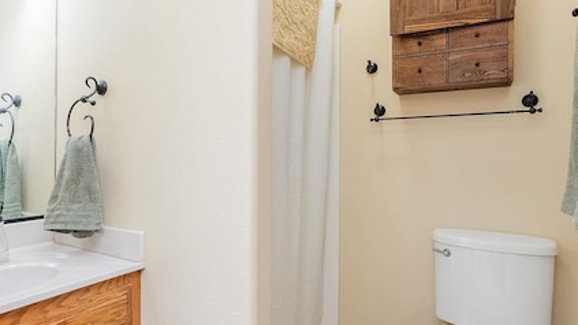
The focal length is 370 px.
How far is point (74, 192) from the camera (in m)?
1.28
